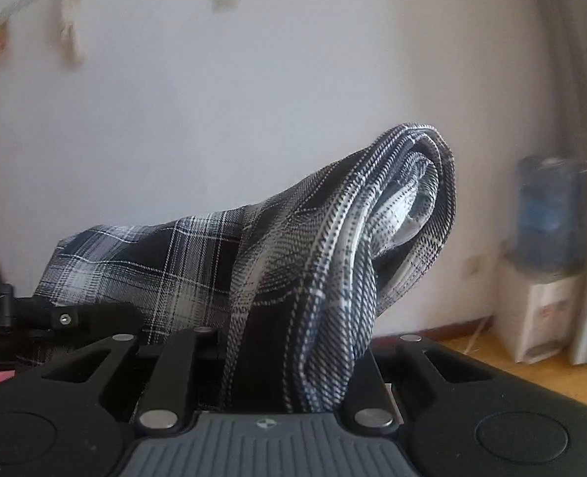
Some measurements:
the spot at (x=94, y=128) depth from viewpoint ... 126.6 centimeters
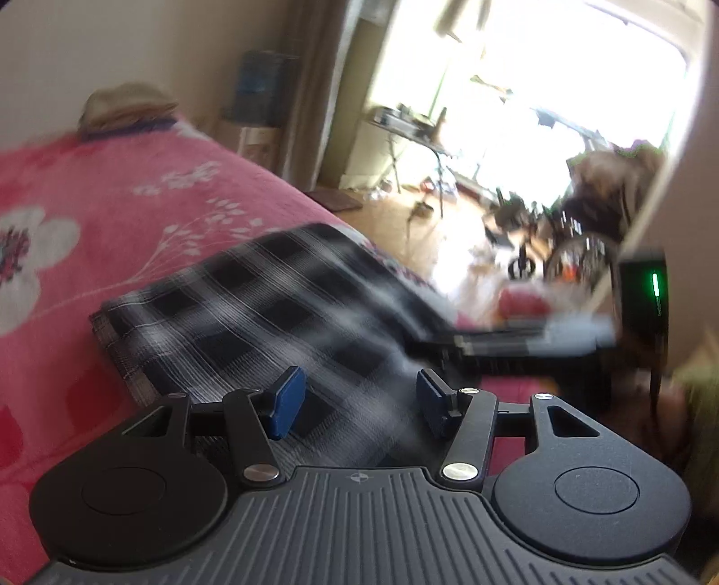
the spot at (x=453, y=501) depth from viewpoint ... 5.4 centimeters
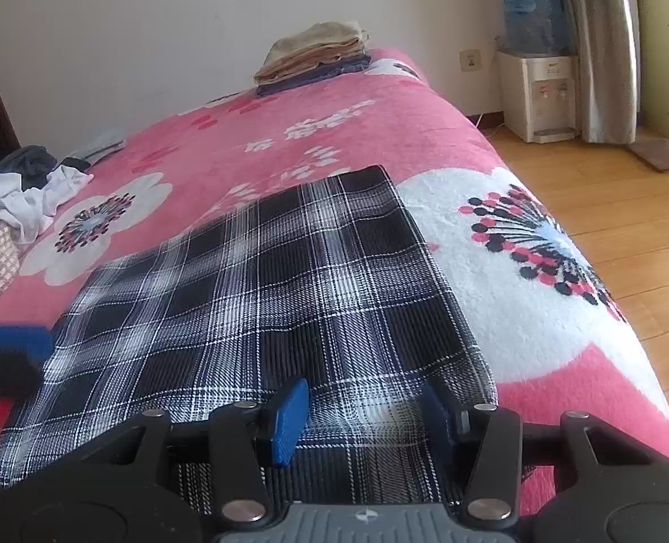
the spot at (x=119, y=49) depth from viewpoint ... 154.2 centimeters
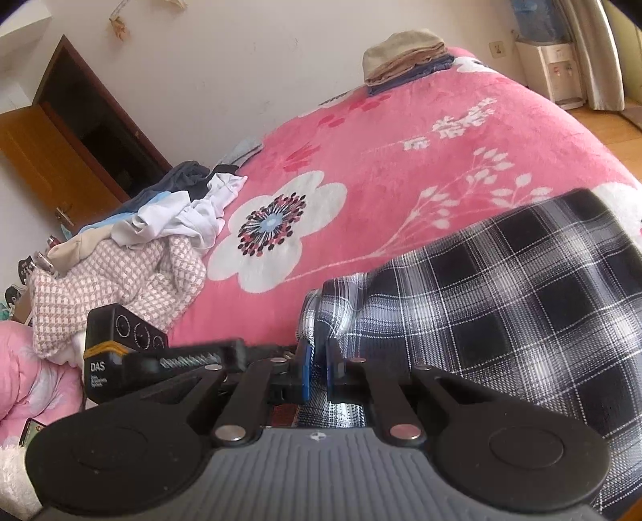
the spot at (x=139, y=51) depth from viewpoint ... 124.3 centimeters
